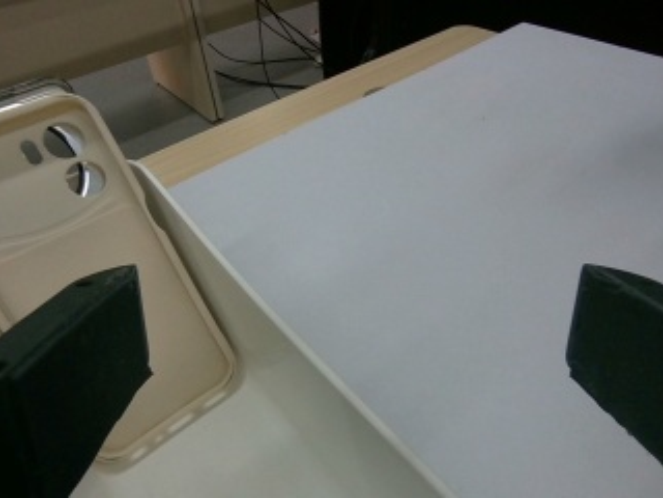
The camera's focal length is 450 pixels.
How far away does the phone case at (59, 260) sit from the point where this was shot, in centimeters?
roughly 21 centimeters

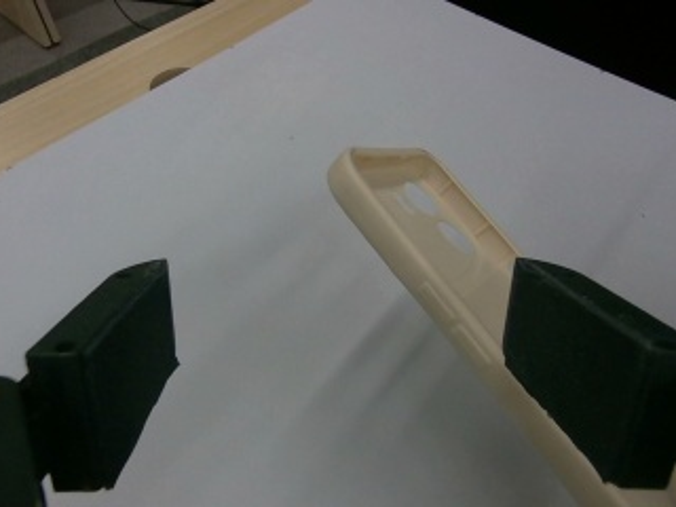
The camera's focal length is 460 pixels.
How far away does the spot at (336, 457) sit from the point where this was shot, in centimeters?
roughly 21 centimeters

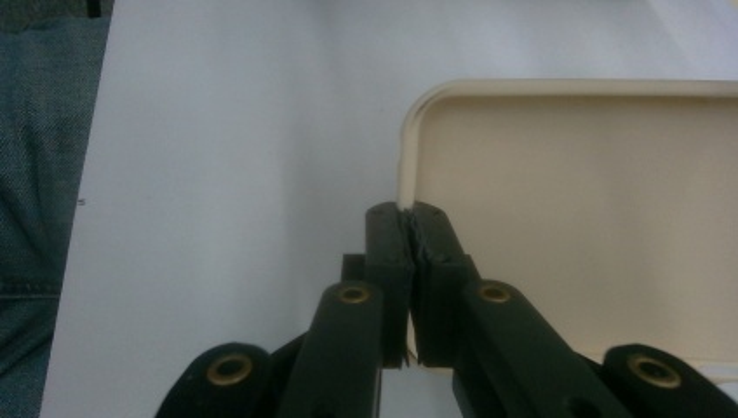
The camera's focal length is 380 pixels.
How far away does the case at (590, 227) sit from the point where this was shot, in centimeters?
roughly 11 centimeters

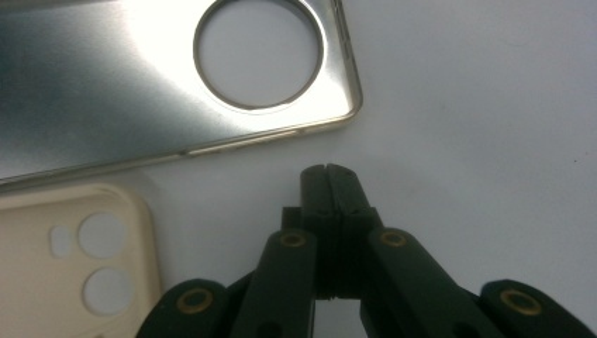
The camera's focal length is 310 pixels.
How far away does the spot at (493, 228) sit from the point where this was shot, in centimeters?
roughly 13 centimeters

